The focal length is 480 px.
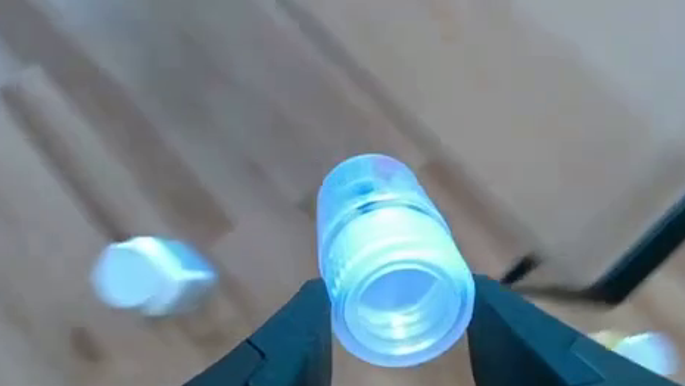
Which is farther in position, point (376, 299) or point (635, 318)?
point (635, 318)

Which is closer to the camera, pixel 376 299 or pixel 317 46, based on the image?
pixel 376 299

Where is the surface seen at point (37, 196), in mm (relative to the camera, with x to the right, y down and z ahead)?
(-251, 3, 398)

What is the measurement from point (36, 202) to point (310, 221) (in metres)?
0.23

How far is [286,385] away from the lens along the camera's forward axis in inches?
2.38

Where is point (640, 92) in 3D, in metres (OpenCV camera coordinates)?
(0.143, -0.048, 0.228)

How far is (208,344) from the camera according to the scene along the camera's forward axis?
1.197 ft

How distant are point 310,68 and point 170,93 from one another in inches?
4.68

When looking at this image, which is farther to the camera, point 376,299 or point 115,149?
point 115,149

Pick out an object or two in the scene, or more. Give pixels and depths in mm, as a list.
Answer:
- pale translucent medicine bottle (389, 277): 98 mm

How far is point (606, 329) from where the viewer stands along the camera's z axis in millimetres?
347

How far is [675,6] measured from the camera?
233mm

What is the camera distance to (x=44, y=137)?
0.41 metres

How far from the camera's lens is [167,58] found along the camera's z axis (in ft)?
1.35

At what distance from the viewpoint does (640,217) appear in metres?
0.22

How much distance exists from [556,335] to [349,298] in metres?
0.04

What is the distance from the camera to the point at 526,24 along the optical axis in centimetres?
23.8

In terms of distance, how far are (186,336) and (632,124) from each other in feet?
1.08
